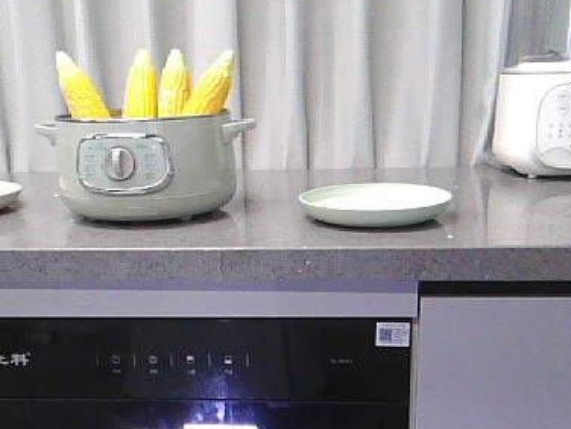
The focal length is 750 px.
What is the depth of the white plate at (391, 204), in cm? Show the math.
Actual size ≈ 19.5 cm
Opposite edges: (302, 204), (447, 204)
Apparent size = 447 - 302 = 145 px
Distance from the camera = focal length × actual size / apparent size = 750 × 19.5 / 145 = 100.9 cm
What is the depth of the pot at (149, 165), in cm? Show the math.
Actual size ≈ 24.7 cm
Opposite edges: (58, 169), (234, 163)
Apparent size = √((234 - 58)² + (169 - 163)²) = 176 px
Distance from the camera = focal length × actual size / apparent size = 750 × 24.7 / 176 = 105.3 cm
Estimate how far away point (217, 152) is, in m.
1.064
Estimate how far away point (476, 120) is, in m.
1.466
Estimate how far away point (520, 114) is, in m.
1.288
